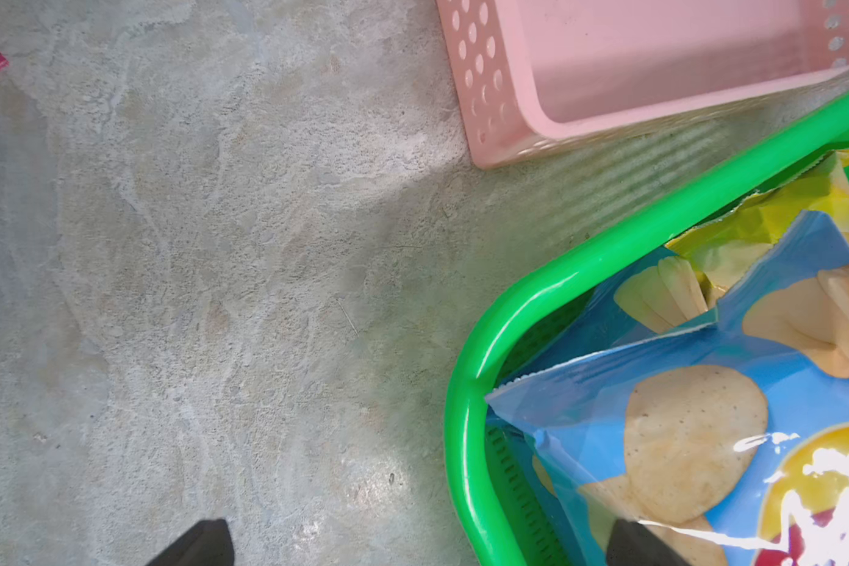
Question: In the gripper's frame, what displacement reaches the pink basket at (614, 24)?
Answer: right: 12.8 cm, up: 11.8 cm, forward: 26.0 cm

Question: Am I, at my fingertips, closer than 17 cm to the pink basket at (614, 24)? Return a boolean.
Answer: false

